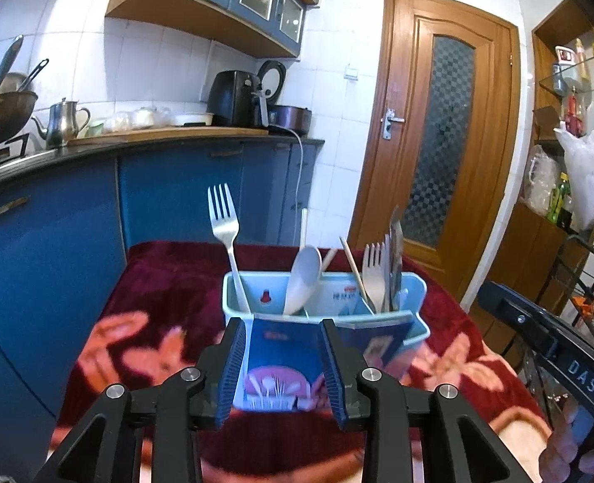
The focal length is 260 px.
Question: Which of the two, the wooden door at (440, 156) or the metal fork at (223, 223), is further from the camera? Return JSON.
Answer: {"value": "wooden door"}

Question: Report the depth value at the metal spoon at (396, 240). Report lengths in cm. Return JSON.
Answer: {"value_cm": 24}

Question: pixel (323, 148) vs pixel (240, 44), which is further away
Return JSON.
Answer: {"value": "pixel (323, 148)"}

Question: depth from camera for the dark red floral cloth at (165, 290)
Report lengths in cm. Return JSON.
Answer: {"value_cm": 33}

Question: Depth to the white plastic spoon at (304, 275), please. Report lengths in cm. Return JSON.
Answer: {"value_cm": 20}

Question: Is pixel (373, 82) nearer to the camera than pixel (284, 416), or the other way round? Return JSON.
Answer: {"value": "pixel (284, 416)"}

